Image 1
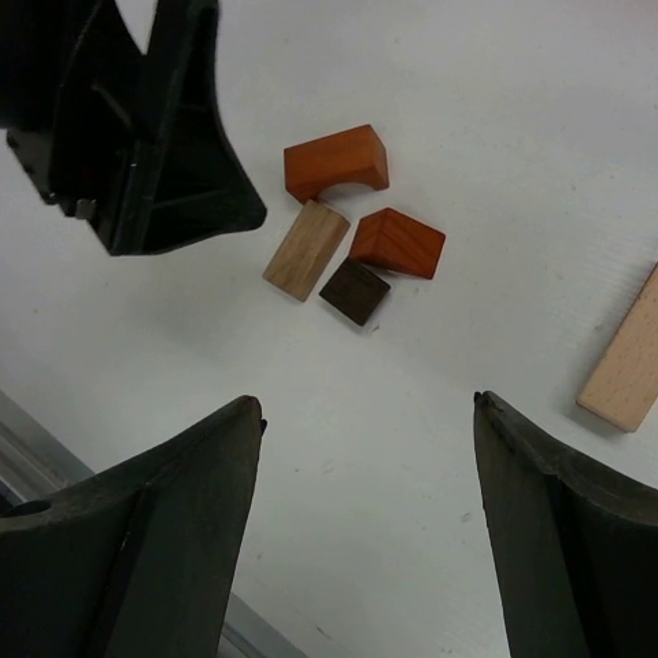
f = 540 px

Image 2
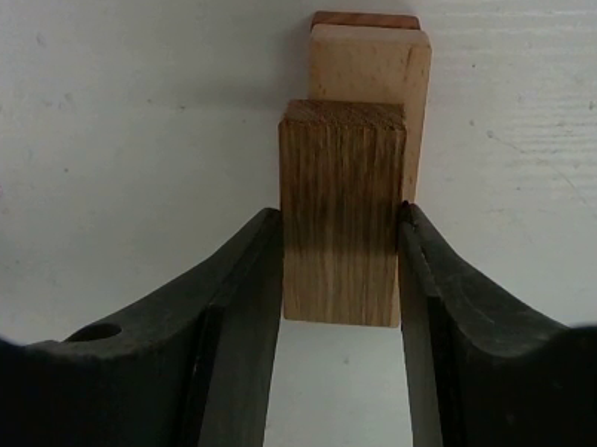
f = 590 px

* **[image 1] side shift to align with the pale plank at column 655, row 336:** Right: 0.131 m.
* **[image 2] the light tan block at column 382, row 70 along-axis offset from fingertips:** 0.023 m.
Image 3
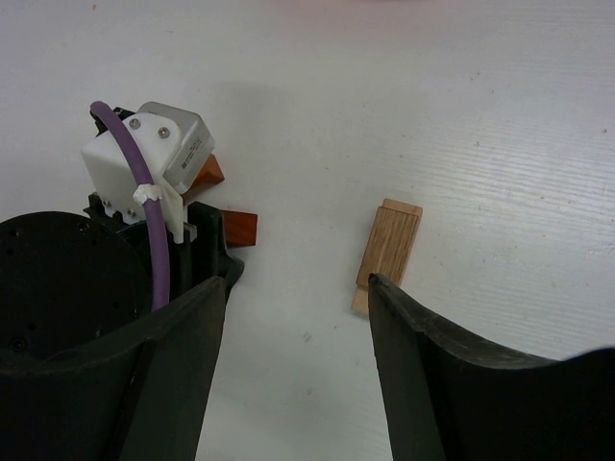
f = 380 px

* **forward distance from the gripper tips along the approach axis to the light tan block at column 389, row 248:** 0.084 m.
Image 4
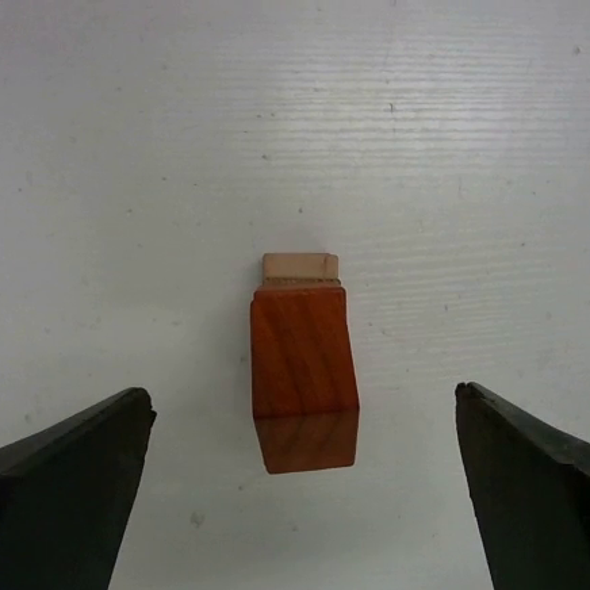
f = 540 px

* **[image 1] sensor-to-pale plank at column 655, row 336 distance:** 0.249 m.
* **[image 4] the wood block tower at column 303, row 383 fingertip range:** 0.017 m.
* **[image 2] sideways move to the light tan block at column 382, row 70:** Right: 0.010 m.
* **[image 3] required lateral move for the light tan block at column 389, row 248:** Right.
